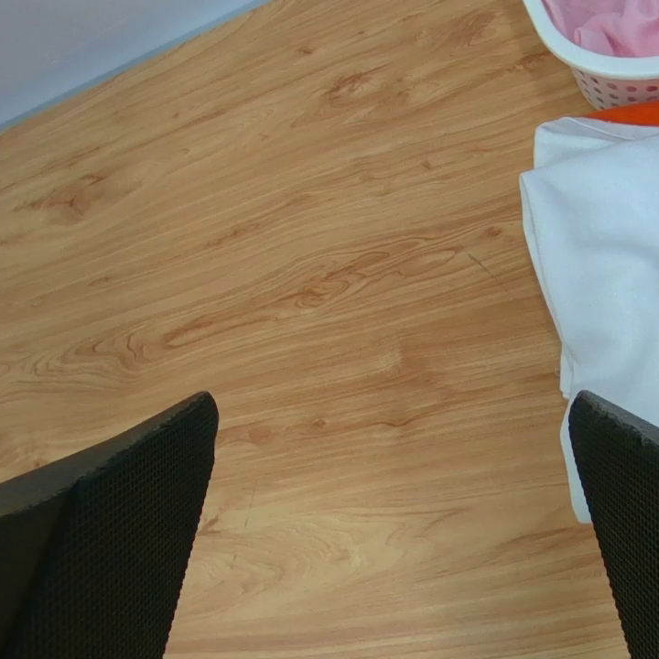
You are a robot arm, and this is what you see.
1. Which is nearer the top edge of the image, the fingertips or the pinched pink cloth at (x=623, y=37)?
The pinched pink cloth at (x=623, y=37) is nearer the top of the image than the fingertips.
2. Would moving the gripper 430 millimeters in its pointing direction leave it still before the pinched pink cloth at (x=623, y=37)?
no
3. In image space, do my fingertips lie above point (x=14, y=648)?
Yes.
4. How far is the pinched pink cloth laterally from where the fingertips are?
To line the gripper up with the pinched pink cloth, it needs to move 131 millimeters right.
